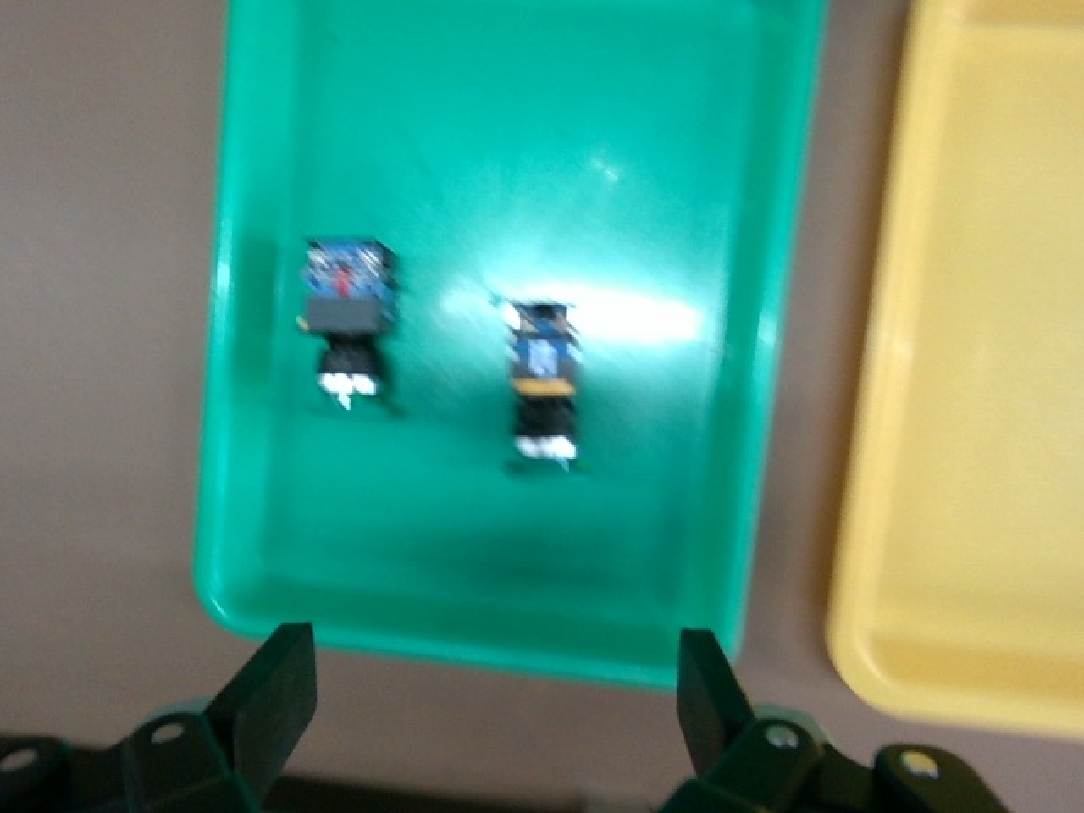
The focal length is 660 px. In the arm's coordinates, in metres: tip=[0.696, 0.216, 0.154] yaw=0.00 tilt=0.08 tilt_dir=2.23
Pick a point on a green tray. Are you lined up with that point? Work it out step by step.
Green tray: pixel (588, 153)
Where the gripper would land: (535, 515)
Gap right in the image ≈ 0.027 m
Gap up in the image ≈ 0.169 m
Image right, in the arm's axes = (cos(yaw), sin(yaw)) = (cos(0.00), sin(0.00)) = (1.000, 0.000)
Image up, in the arm's axes = (-sin(yaw), cos(yaw)) = (0.000, 1.000)
Move = gap right × image right + gap up × image up = 0.027 × (1.000, 0.000) + 0.169 × (0.000, 1.000) = (0.027, 0.169) m
Target = tip + move = (0.696, 0.216) + (0.027, 0.169) = (0.723, 0.385) m
Length of the move = √(0.027² + 0.169²) = 0.171 m
Lined up (within 0.02 m)? 0.171 ≥ 0.02, so no
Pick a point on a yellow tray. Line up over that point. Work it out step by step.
Yellow tray: pixel (957, 591)
Where the gripper would land: (535, 515)
Gap right in the image ≈ 0.201 m
Gap up in the image ≈ -0.039 m
Image right, in the arm's axes = (cos(yaw), sin(yaw)) = (cos(0.00), sin(0.00)) = (1.000, 0.000)
Image up, in the arm's axes = (-sin(yaw), cos(yaw)) = (0.000, 1.000)
Move = gap right × image right + gap up × image up = 0.201 × (1.000, 0.000) + (-0.039) × (0.000, 1.000) = (0.201, -0.039) m
Target = tip + move = (0.696, 0.216) + (0.201, -0.039) = (0.897, 0.177) m
Length of the move = √(0.201² + (-0.039)²) = 0.205 m
Lined up before moving (within 0.02 m)? 0.205 ≥ 0.02, so no
